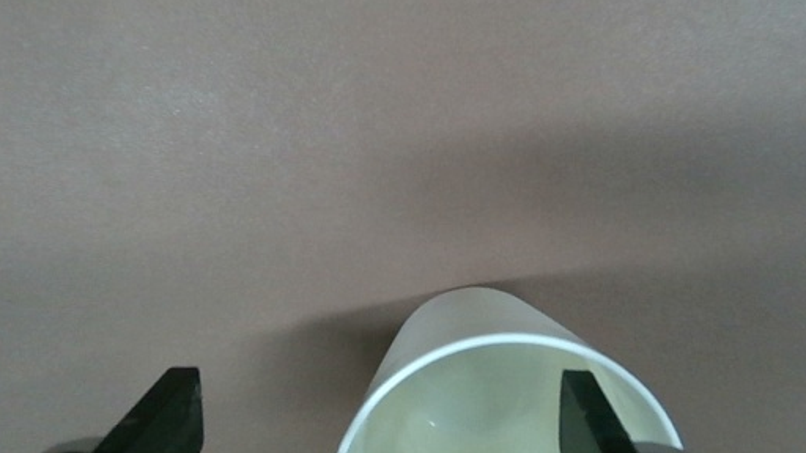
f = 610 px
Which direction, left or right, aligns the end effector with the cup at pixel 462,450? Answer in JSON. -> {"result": "right"}
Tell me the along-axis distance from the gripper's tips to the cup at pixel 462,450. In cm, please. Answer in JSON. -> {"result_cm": 3.7}
